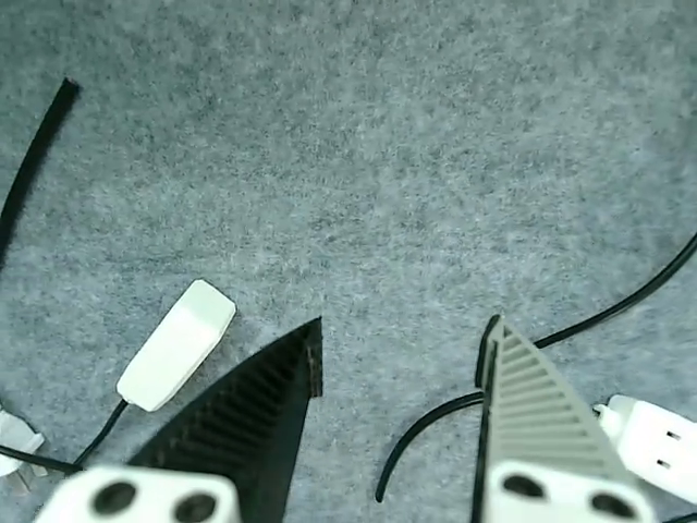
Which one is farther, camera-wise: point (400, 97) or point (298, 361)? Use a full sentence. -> Of point (400, 97) and point (298, 361), the more distant from the viewpoint is point (400, 97).
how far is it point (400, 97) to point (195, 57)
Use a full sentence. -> The direct distance between point (400, 97) and point (195, 57) works out to 7.0cm.
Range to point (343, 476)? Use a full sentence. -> Along the camera's viewing axis, point (343, 476) is 22.6cm out.
